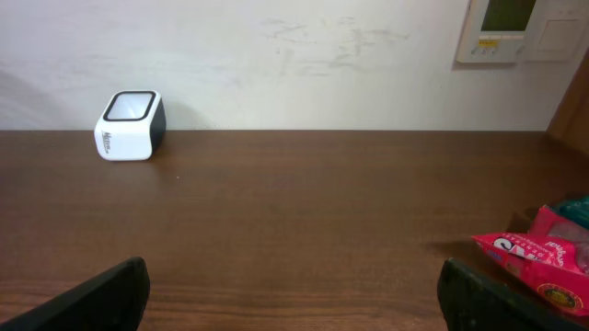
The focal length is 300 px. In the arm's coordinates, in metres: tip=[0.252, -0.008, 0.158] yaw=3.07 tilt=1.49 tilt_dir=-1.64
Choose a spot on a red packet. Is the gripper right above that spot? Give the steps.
Red packet: at (534, 267)
Going straight down, the gripper lands: below the picture
Gap right in the picture: about 0.219 m
Gap up in the picture: about 0.126 m
Picture right, in the arm's axes = (cos(yaw), sin(yaw)) = (cos(3.07), sin(3.07)) = (-0.997, 0.072)
Picture up, in the arm's axes = (-sin(yaw), cos(yaw)) = (-0.072, -0.997)
Move = gap right * picture right + gap up * picture up = 0.219 * (-0.997, 0.072) + 0.126 * (-0.072, -0.997) = (-0.227, -0.110) m
Goal = tip + move = (0.252, -0.008) + (-0.227, -0.110) = (0.025, -0.118) m
Length of the move = sqrt((-0.227)^2 + (-0.110)^2) = 0.252 m
Lined up (within 0.02 m)? 0.252 >= 0.02, so no
